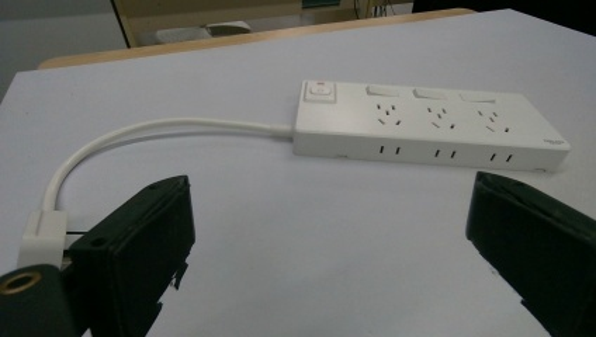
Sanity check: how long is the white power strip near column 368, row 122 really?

0.211 metres, roughly.

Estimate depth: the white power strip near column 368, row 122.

Looks like 0.247 metres.

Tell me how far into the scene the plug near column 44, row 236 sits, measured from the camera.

Maybe 0.146 metres.

